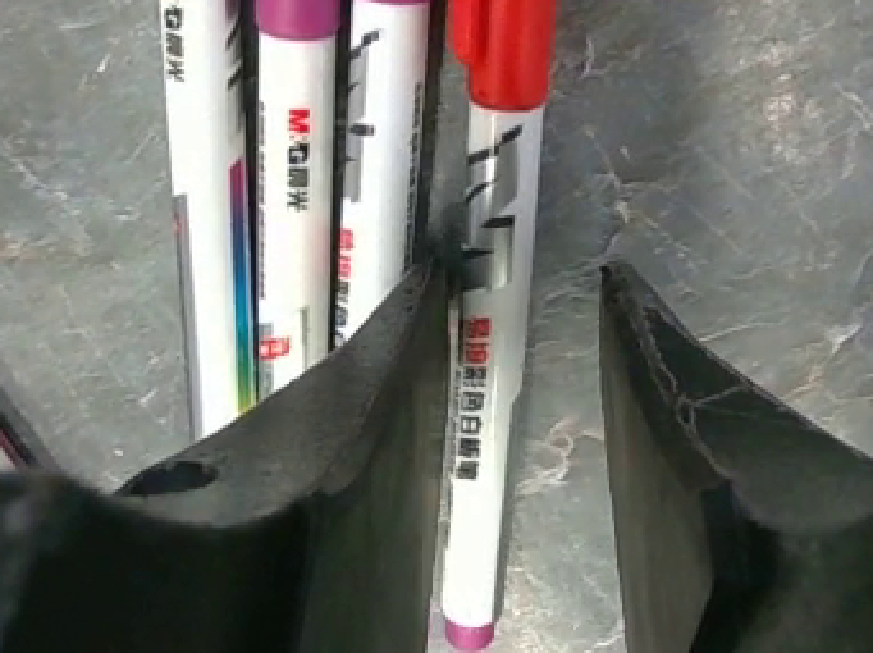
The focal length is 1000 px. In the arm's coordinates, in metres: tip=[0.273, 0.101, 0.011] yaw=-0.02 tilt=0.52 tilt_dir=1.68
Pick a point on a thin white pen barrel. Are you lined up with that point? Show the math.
Thin white pen barrel: at (503, 142)
Where the gripper would land: (522, 297)
Gap right in the image: about -0.002 m
Gap up in the image: about 0.027 m
Image right, in the arm's axes = (cos(yaw), sin(yaw)) = (cos(-0.02), sin(-0.02)) = (1.000, -0.020)
Image up, in the arm's axes = (-sin(yaw), cos(yaw)) = (0.020, 1.000)
Move = gap right * image right + gap up * image up = -0.002 * (1.000, -0.020) + 0.027 * (0.020, 1.000) = (-0.001, 0.027) m
Target = tip + move = (0.273, 0.101) + (-0.001, 0.027) = (0.272, 0.128) m
Length of the move = sqrt((-0.001)^2 + 0.027^2) = 0.027 m
Lined up (within 0.02 m)? 0.027 >= 0.02, so no
